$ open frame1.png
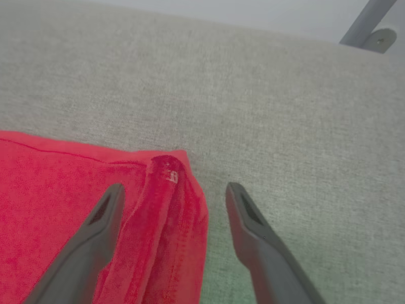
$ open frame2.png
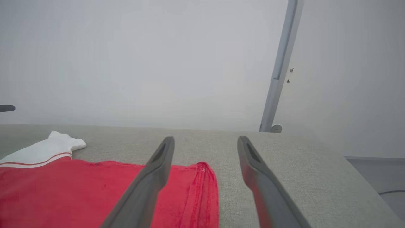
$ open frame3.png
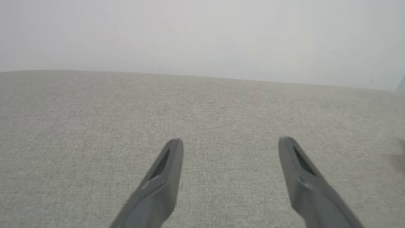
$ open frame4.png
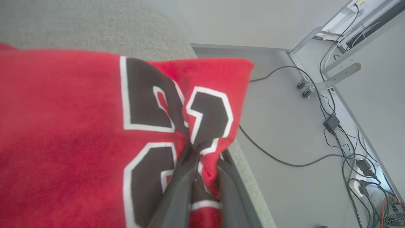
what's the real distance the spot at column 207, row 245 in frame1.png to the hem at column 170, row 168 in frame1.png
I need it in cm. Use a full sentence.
The spot at column 207, row 245 in frame1.png and the hem at column 170, row 168 in frame1.png sit about 4.8 centimetres from each other.

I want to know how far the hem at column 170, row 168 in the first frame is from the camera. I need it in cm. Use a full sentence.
The depth of the hem at column 170, row 168 in the first frame is 14.8 centimetres.

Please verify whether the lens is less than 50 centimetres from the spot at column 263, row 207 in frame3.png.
Yep

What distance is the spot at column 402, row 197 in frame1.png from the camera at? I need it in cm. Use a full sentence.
In camera coordinates, the spot at column 402, row 197 in frame1.png has a depth of 17.8 centimetres.

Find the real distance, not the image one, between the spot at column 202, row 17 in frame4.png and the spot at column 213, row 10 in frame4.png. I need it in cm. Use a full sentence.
The spot at column 213, row 10 in frame4.png lies at a distance from the spot at column 202, row 17 in frame4.png of about 4.0 centimetres.

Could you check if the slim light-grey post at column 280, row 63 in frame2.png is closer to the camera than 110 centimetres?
Yep

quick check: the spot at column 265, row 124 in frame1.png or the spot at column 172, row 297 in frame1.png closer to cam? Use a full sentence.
Comparing the spot at column 265, row 124 in frame1.png and the spot at column 172, row 297 in frame1.png, the smaller distance from the camera belongs to the spot at column 172, row 297 in frame1.png.

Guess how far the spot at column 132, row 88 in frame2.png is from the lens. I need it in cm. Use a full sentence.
The z-distance from the camera to the spot at column 132, row 88 in frame2.png is 55.4 centimetres.

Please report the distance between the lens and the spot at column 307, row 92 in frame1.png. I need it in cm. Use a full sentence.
Seen from the camera, the spot at column 307, row 92 in frame1.png lies at a depth of 20.9 centimetres.

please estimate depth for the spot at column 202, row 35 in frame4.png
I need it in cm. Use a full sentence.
From the lens, the spot at column 202, row 35 in frame4.png is about 58.7 centimetres away.

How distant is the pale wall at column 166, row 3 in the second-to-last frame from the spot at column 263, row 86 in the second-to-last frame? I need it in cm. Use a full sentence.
The vector from the spot at column 263, row 86 in the second-to-last frame to the pale wall at column 166, row 3 in the second-to-last frame has a length of 29.2 centimetres.

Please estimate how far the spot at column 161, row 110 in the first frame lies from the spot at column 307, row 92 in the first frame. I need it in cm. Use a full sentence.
The distance from the spot at column 161, row 110 in the first frame to the spot at column 307, row 92 in the first frame is 11.8 centimetres.

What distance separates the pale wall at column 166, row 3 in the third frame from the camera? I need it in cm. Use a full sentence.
Looking through the camera, the pale wall at column 166, row 3 in the third frame is about 52.1 centimetres away.

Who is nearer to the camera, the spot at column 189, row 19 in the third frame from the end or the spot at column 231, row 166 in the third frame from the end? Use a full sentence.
Between the spot at column 189, row 19 in the third frame from the end and the spot at column 231, row 166 in the third frame from the end, the one closer to the camera is the spot at column 231, row 166 in the third frame from the end.

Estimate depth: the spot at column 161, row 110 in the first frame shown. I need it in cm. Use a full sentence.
The camera is separated from the spot at column 161, row 110 in the first frame shown by 18.0 centimetres.

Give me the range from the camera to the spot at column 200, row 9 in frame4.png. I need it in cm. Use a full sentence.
The distance from the camera to the spot at column 200, row 9 in frame4.png is 49.4 centimetres.

